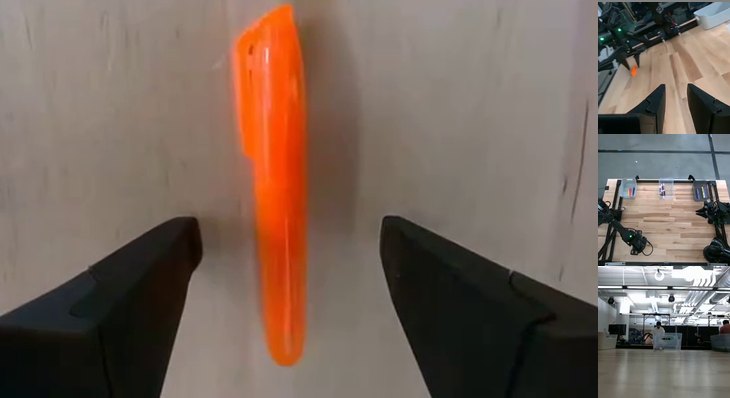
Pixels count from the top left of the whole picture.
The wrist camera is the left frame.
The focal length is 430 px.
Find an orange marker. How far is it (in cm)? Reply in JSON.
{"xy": [274, 173], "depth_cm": 8.0}
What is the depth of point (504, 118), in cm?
8.3
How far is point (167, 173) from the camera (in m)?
0.082
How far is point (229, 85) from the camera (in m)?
0.079
